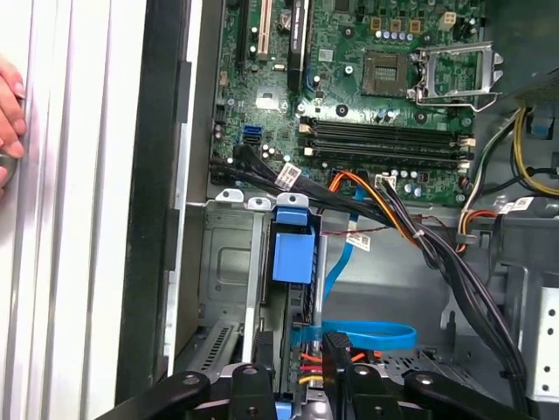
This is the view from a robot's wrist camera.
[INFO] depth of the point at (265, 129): 331mm.
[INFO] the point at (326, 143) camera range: 321mm.
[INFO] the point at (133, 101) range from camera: 354mm.
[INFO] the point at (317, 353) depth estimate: 196mm.
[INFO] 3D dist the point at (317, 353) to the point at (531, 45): 284mm.
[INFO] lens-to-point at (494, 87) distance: 303mm.
